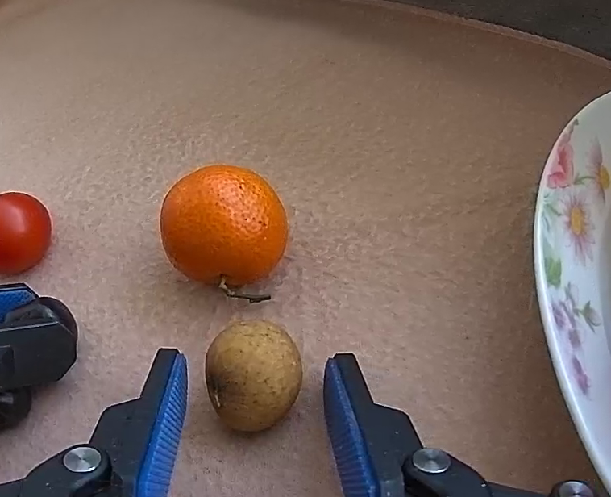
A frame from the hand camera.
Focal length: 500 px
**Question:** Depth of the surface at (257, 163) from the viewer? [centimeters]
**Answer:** 17.9 cm

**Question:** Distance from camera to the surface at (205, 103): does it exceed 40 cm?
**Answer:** No

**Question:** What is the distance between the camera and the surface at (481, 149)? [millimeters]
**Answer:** 172 mm

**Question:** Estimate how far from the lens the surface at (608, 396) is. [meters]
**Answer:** 0.098 m

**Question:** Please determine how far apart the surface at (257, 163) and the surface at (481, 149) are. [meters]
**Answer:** 0.083 m

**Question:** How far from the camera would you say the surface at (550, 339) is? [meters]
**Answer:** 0.099 m

